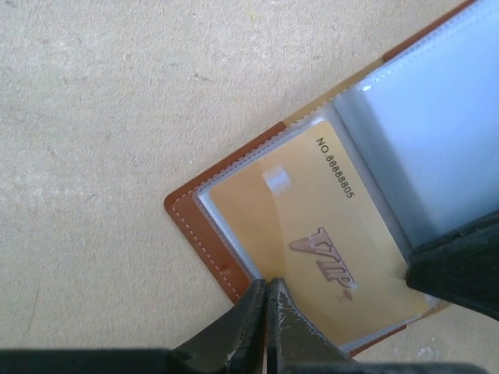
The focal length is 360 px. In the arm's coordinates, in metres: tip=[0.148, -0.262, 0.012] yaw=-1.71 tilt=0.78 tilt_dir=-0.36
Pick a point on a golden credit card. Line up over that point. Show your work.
Golden credit card: pixel (302, 223)
Where the gripper would land: (264, 282)
Error right in the image ~ 0.014 m
Error up in the image ~ 0.026 m
Image right, in the arm's axes = (cos(yaw), sin(yaw)) = (cos(-1.71), sin(-1.71)) = (-0.139, -0.990)
Image up, in the arm's axes = (-sin(yaw), cos(yaw)) = (0.990, -0.139)
Move = error right * image right + error up * image up = 0.014 * (-0.139, -0.990) + 0.026 * (0.990, -0.139) = (0.024, -0.017) m
Target = tip + move = (0.148, -0.262) + (0.024, -0.017) = (0.172, -0.279) m
Distance to move = sqrt(0.024**2 + (-0.017)**2) = 0.029 m
Already lined up (within 0.02 m)? 0.029 >= 0.02, so no
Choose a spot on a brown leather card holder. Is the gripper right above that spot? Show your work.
Brown leather card holder: pixel (201, 234)
Where the gripper would land: (264, 282)
Error right in the image ~ -0.025 m
Error up in the image ~ 0.022 m
Image right, in the arm's axes = (cos(yaw), sin(yaw)) = (cos(-1.71), sin(-1.71)) = (-0.139, -0.990)
Image up, in the arm's axes = (-sin(yaw), cos(yaw)) = (0.990, -0.139)
Move = error right * image right + error up * image up = -0.025 * (-0.139, -0.990) + 0.022 * (0.990, -0.139) = (0.025, 0.022) m
Target = tip + move = (0.148, -0.262) + (0.025, 0.022) = (0.173, -0.240) m
Distance to move = sqrt(0.025**2 + 0.022**2) = 0.033 m
Lined up (within 0.02 m)? 0.033 >= 0.02, so no
